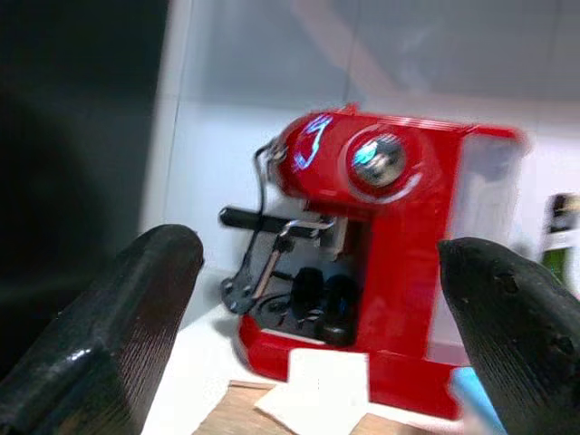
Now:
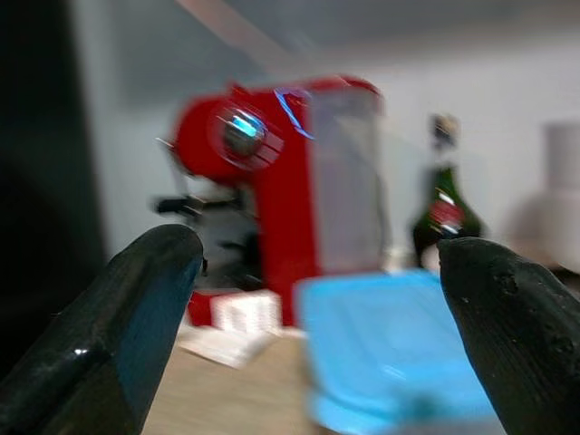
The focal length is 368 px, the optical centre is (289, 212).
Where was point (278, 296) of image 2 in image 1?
[374, 365]
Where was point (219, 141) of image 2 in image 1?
[345, 164]
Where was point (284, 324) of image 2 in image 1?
[375, 400]
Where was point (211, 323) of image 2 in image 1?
[284, 379]
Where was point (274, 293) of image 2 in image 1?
[370, 360]
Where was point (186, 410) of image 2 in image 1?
out of view
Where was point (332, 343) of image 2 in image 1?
out of view
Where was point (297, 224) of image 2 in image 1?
[417, 281]
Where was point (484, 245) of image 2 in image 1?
on the gripper
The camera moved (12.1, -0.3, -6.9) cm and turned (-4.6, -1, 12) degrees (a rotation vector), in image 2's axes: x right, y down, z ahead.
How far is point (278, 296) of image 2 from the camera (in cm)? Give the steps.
In image 1: (374, 365)
Lens distortion: small
With the camera's turn undone = (374, 365) rotated by (4.6, 1, -12) degrees = (405, 311)
Shift in x = 405 - 278 = 127 px
Pixels from centre = 405 - 289 = 116 px
Depth = (focal length * move right - pixels from centre * move ahead) / shift = (368 * 12.1 - 116 * (-6.9)) / 127 = (4452.8 - (-800.4)) / 127 = 5253.2 / 127 = 41.4 cm
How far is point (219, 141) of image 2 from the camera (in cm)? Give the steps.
In image 1: (345, 164)
Lens distortion: small
With the camera's turn undone = (345, 164) rotated by (4.6, 1, -12) degrees = (338, 122)
Shift in x = 338 - 219 = 119 px
Pixels from centre = 338 - 289 = 49 px
Depth = (focal length * move right - pixels from centre * move ahead) / shift = (368 * 12.1 - 49 * (-6.9)) / 119 = (4452.8 - (-338.1)) / 119 = 4790.9 / 119 = 40.3 cm
